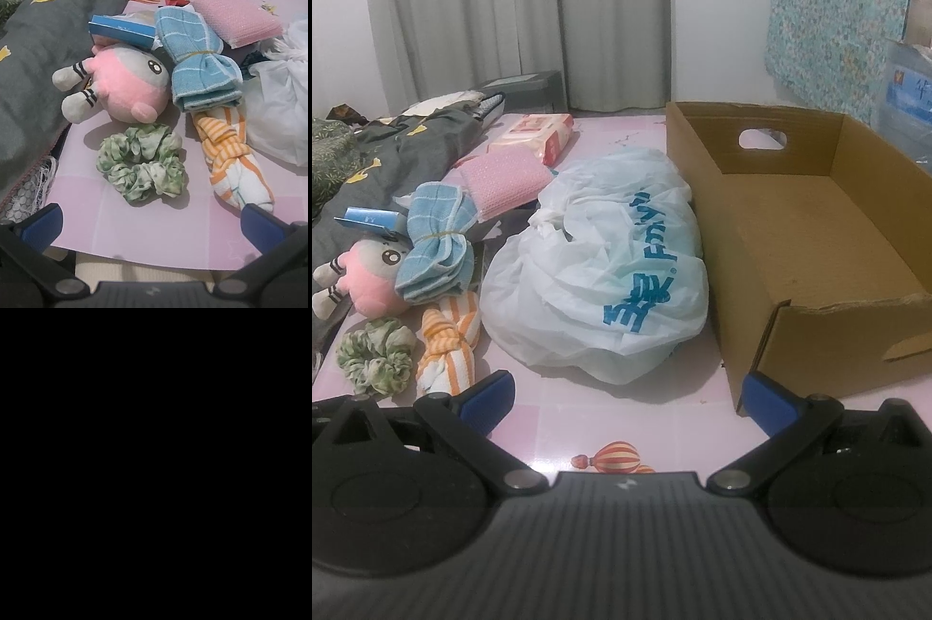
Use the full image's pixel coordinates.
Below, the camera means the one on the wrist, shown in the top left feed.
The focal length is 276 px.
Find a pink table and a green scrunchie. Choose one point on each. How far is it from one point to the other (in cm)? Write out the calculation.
Pink table: at (149, 222), depth ≈ 24.0 cm
Green scrunchie: at (141, 162), depth ≈ 26.4 cm
Offset across the image ≈ 5.3 cm
Depth offset = 26.4 − 24.0 = 2.4 cm
Distance = √(offset across the image² + depth offset²) = √(5.3² + 2.4²) = 5.8 cm
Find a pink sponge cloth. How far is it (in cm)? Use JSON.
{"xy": [238, 15], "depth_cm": 30.1}
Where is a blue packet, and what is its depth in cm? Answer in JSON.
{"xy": [122, 28], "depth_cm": 26.8}
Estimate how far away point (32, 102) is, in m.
0.29
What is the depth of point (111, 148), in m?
0.25
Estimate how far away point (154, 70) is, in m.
0.27
